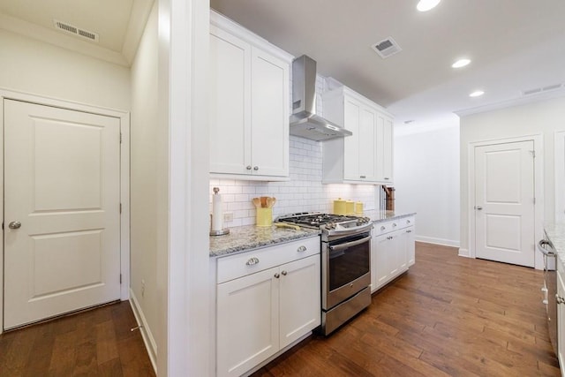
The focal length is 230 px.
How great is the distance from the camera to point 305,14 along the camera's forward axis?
2.00 metres

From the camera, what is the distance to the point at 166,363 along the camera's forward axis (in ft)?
3.91

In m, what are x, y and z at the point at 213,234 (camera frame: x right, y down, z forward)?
(-0.53, 0.35, 1.77)

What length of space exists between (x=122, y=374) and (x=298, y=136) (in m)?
2.62

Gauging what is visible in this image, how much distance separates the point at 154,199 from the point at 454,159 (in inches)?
232

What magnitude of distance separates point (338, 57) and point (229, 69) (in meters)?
1.47

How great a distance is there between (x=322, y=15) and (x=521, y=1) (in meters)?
1.56

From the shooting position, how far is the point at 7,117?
6.72 ft

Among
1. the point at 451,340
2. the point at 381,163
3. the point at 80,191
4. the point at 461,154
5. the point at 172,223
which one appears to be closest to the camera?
the point at 172,223

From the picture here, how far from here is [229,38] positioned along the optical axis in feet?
5.87

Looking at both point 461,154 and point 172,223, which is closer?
point 172,223

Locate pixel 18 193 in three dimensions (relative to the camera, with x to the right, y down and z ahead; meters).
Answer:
(-2.39, 0.05, 2.10)

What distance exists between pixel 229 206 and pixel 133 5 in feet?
5.91

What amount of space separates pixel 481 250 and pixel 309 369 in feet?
14.1

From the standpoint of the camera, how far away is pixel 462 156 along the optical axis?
14.6ft

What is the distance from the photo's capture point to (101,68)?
249 cm

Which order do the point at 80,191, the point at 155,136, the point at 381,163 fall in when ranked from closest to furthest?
the point at 155,136 < the point at 80,191 < the point at 381,163

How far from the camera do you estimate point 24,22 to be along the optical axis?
80.3 inches

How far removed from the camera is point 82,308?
240cm

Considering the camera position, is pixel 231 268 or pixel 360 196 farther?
pixel 360 196

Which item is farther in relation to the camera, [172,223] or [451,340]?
[451,340]

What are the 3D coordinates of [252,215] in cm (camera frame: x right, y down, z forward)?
(-30, 27, 233)

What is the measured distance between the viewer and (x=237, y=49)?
6.03 feet
